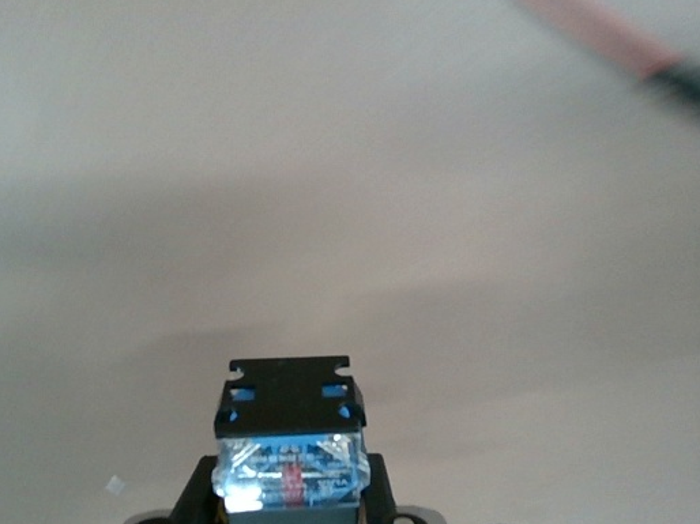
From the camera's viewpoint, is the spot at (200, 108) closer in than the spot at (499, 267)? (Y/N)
Y

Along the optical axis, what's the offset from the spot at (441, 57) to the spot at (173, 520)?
-0.067 m

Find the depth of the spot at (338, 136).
0.188 m

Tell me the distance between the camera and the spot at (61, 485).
0.217 m

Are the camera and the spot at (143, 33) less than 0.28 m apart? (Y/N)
Y

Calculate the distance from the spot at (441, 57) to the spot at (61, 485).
0.230 m

